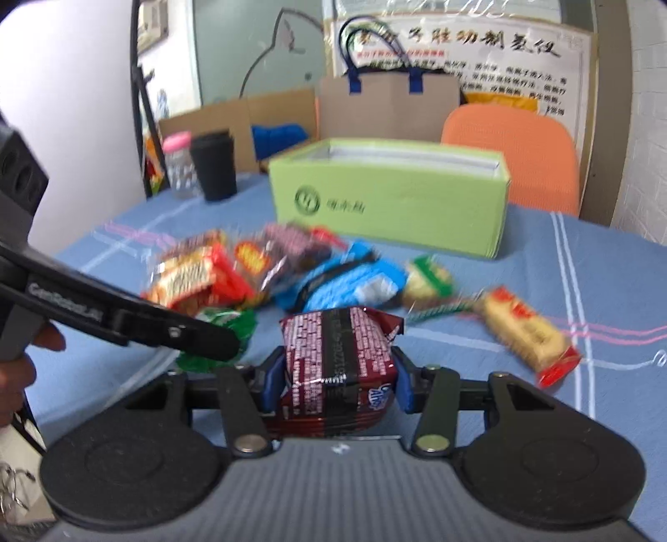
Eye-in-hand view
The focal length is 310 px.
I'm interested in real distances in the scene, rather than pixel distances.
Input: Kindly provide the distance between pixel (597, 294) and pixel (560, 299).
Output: ~5.4 centimetres
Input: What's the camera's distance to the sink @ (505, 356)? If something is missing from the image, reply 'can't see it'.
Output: can't see it
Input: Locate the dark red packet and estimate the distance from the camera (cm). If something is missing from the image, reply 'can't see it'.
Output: (338, 363), 11.6 centimetres
